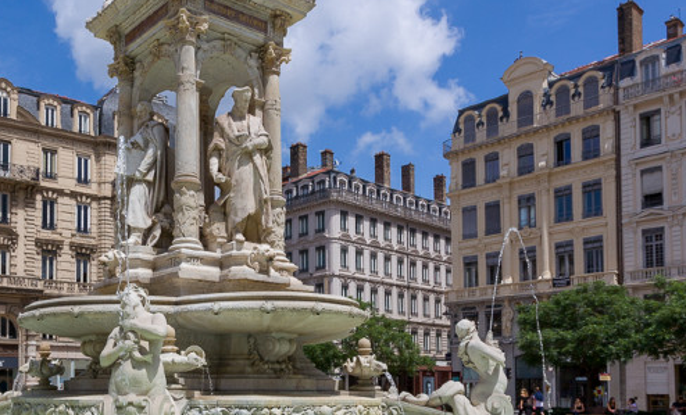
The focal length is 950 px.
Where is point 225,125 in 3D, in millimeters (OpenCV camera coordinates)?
(-1898, -1325, 15189)

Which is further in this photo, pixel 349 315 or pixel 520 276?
pixel 520 276

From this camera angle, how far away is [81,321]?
12.6 m

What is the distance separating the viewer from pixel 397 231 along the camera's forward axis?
80981 millimetres

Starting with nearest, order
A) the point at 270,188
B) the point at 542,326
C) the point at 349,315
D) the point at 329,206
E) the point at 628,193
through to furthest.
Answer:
the point at 349,315, the point at 270,188, the point at 542,326, the point at 628,193, the point at 329,206

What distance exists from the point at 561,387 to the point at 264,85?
42316 millimetres

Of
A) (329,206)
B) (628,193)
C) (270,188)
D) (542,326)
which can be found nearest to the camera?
(270,188)

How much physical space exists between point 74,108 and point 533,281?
30091mm

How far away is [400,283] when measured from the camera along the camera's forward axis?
263 ft

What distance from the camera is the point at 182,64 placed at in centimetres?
1491

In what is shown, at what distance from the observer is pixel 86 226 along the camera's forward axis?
58395 mm

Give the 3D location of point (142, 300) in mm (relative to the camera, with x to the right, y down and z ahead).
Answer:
(-2166, 1008, 10050)

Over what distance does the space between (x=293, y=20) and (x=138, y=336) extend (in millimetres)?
8703

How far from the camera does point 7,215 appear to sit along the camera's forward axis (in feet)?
178

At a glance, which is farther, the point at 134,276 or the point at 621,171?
the point at 621,171

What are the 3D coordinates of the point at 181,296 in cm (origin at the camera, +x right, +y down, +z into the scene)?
(-233, 129, 1349)

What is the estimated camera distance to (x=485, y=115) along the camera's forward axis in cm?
6202

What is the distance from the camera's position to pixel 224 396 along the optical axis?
39.7 feet

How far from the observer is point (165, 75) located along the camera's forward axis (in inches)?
648

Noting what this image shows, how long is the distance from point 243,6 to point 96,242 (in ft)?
148

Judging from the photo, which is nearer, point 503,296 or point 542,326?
point 542,326

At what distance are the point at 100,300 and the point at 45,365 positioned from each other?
2842mm

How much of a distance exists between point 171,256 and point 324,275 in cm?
5940
